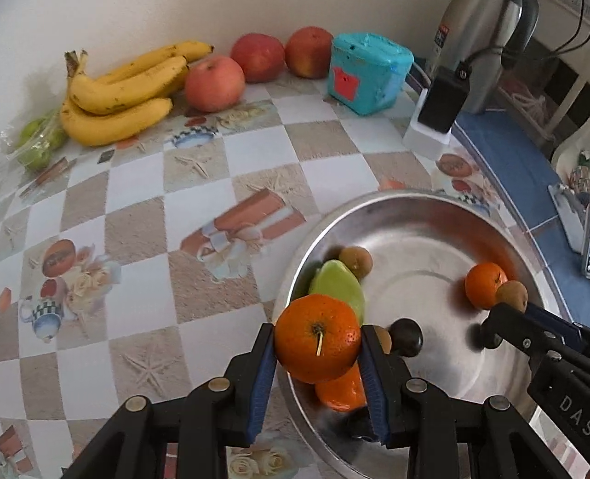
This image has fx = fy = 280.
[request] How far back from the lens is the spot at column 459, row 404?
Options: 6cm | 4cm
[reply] 6cm
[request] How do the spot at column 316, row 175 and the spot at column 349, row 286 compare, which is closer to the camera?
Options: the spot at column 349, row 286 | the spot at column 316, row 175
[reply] the spot at column 349, row 286
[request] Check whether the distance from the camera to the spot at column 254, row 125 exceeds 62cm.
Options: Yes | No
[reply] No
